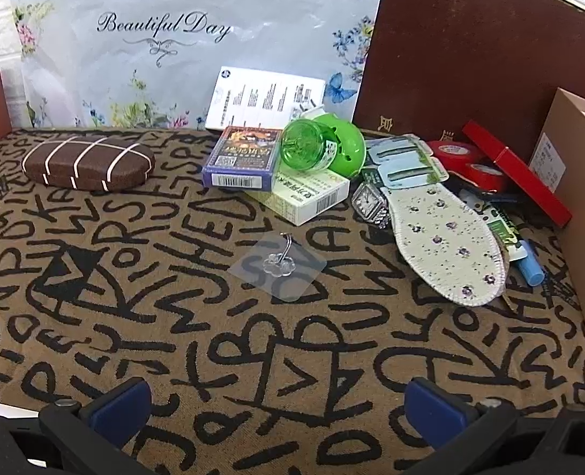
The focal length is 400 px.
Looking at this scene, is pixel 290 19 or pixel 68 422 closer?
pixel 68 422

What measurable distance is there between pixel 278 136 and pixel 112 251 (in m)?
0.182

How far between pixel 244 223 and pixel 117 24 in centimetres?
31.2

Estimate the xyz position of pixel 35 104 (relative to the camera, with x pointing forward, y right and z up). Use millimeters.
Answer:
(479, -373, 209)

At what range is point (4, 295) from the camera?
0.235 m

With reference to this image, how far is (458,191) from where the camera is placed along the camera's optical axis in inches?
13.77

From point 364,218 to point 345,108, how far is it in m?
0.162

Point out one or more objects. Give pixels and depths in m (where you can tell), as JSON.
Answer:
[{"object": "brown board", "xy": [524, 55], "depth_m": 0.353}, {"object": "green jar", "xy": [310, 142], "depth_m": 0.323}, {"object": "blue card box", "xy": [241, 158], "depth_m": 0.331}, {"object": "floral bag", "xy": [187, 39], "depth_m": 0.406}, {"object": "floral insole", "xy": [447, 237], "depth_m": 0.287}, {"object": "brown striped glasses case", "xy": [89, 165]}]

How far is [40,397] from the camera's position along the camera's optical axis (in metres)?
0.179

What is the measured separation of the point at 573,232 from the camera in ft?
0.996

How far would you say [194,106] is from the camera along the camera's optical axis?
0.459 metres

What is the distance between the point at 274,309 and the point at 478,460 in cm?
19.3

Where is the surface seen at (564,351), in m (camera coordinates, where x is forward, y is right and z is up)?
(0.238, 0.203, -0.077)

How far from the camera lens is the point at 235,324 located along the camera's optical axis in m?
0.238

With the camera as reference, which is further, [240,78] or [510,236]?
[240,78]

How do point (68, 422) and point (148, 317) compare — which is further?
point (148, 317)

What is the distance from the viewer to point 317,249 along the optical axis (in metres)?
0.300

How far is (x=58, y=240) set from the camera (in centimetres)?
28.7
